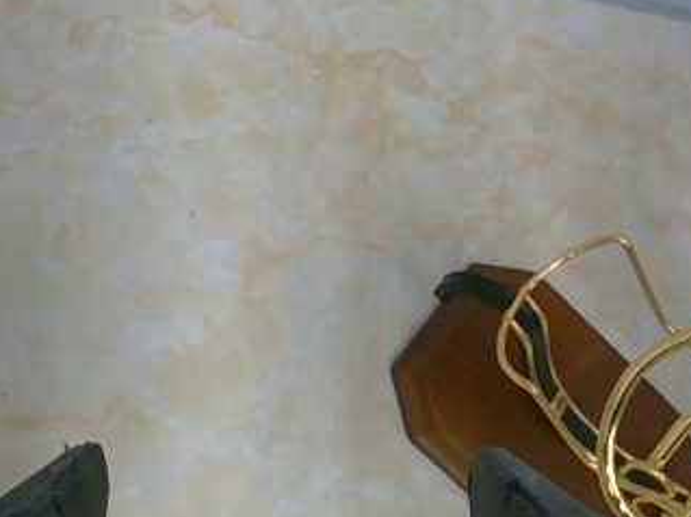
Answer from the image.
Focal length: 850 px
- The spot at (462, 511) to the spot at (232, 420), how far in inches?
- The distance separating the spot at (462, 511) and the spot at (232, 420) is roughly 6.0 in.
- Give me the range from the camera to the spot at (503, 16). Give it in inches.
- The depth at the spot at (503, 16) is 23.5 in.
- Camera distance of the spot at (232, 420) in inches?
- From the lens, the spot at (232, 420) is about 18.2 in away.
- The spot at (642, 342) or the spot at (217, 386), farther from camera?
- Of the pair the spot at (642, 342) and the spot at (217, 386), the one farther out is the spot at (642, 342).
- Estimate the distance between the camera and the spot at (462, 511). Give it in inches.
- The estimated depth of the spot at (462, 511) from the camera is 19.8 in.
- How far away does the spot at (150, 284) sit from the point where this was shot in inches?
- The distance from the camera to the spot at (150, 284) is 18.3 in.
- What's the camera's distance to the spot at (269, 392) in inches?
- Looking through the camera, the spot at (269, 392) is about 18.7 in away.
